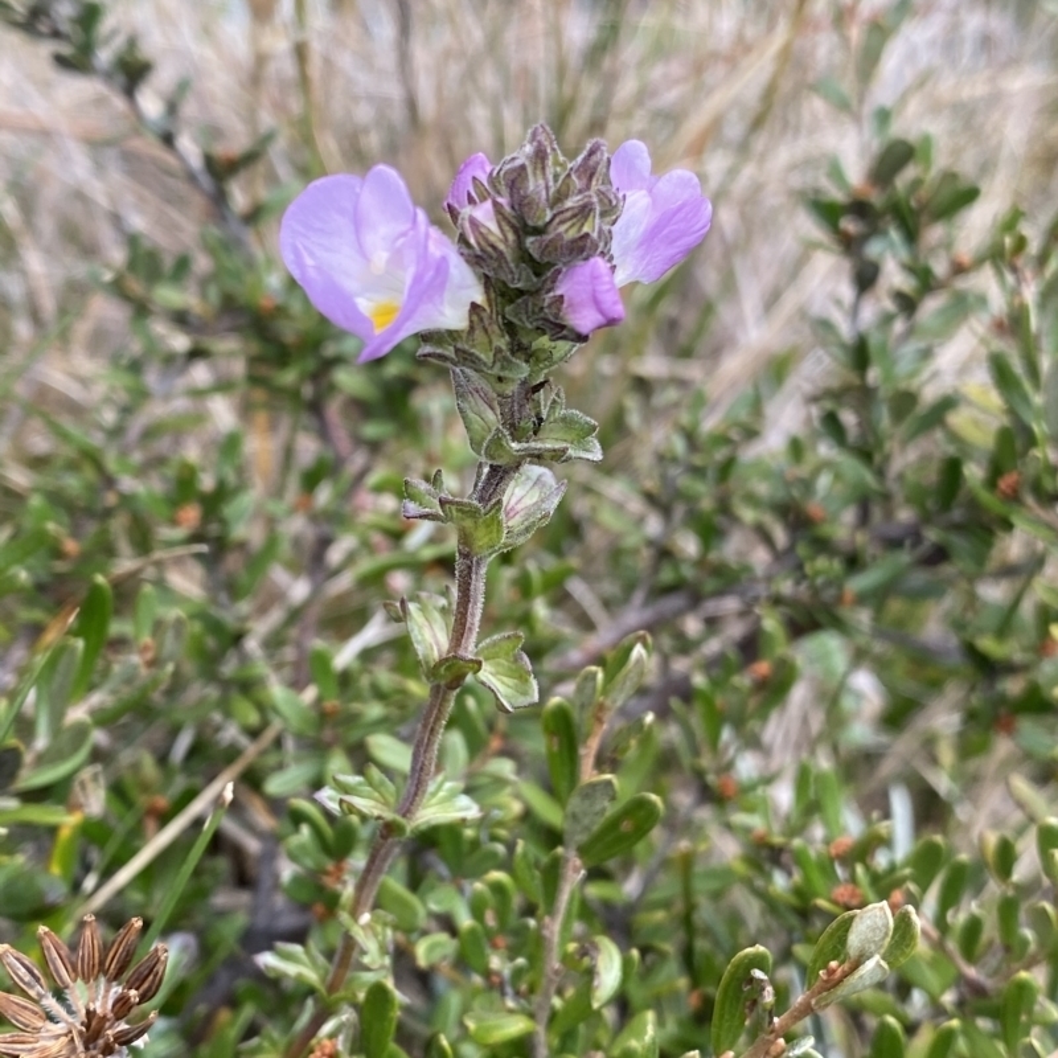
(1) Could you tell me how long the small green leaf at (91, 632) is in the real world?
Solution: 0.5 inches
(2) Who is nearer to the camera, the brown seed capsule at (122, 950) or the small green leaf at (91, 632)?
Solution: the brown seed capsule
